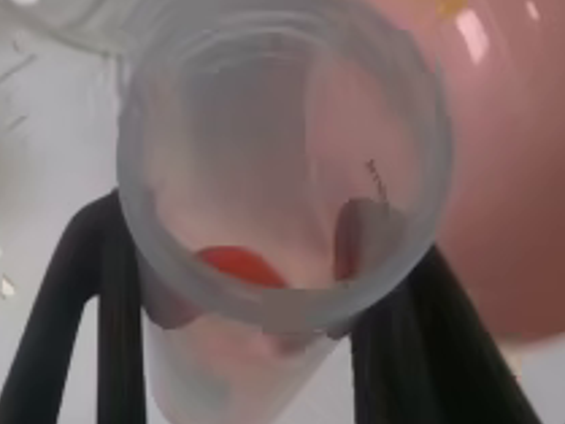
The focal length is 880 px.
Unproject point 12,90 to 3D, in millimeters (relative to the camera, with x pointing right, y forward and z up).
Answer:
(-81, 257, 36)

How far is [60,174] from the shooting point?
268 mm

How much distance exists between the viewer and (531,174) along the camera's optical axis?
31.8 cm

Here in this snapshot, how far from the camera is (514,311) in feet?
0.918

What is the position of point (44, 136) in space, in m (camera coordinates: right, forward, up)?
(-0.073, 0.264, 0.023)

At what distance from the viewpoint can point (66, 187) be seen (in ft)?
0.882

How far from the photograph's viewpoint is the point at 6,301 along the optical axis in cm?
26.4

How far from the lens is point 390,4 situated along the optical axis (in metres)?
0.303

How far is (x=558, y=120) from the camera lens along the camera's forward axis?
1.043 ft

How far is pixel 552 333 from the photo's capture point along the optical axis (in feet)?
0.881

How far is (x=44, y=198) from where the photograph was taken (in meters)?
0.266
